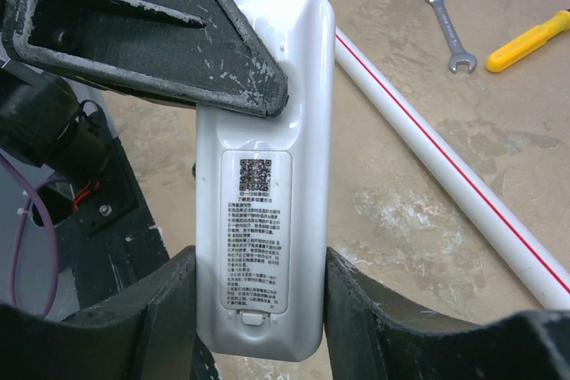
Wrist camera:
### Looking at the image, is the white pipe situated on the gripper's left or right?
Right

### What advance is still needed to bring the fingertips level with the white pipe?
2.0 centimetres

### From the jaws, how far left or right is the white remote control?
0.1 centimetres to the right

